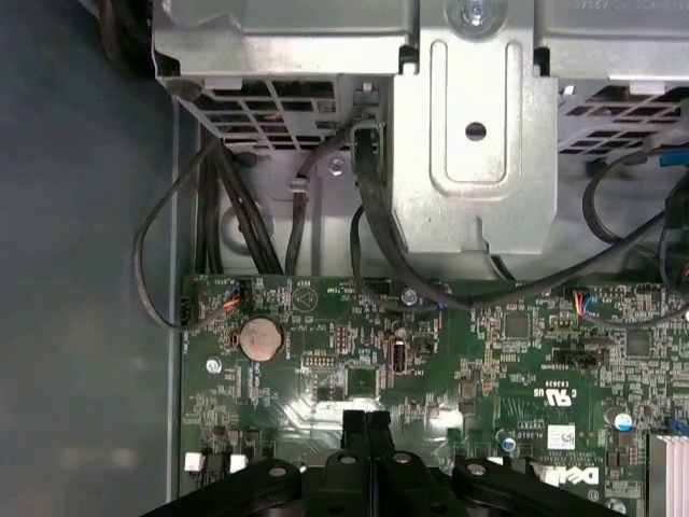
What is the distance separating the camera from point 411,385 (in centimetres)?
20.5

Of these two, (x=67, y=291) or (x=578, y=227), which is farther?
(x=578, y=227)

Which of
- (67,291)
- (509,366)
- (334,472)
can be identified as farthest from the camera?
(509,366)

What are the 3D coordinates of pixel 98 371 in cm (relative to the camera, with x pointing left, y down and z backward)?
(8.2, 3.6, -14.2)

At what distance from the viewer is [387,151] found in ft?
0.43

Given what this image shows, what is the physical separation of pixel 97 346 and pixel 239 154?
11.6 centimetres

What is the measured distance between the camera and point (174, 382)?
205 mm

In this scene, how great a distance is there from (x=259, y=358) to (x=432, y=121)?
132mm

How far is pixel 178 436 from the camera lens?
207 mm

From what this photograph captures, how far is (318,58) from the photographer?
0.419ft

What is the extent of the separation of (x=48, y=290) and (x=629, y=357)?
23.7cm

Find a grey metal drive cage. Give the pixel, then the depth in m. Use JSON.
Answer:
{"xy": [474, 162], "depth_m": 0.124}

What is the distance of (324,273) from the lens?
22.0 centimetres

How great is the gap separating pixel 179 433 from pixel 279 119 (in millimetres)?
156

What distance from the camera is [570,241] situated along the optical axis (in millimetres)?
216

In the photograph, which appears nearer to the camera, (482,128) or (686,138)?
(482,128)

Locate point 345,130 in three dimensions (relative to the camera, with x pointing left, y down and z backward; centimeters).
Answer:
(-0.1, -5.4, -17.5)

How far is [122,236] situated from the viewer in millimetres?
157
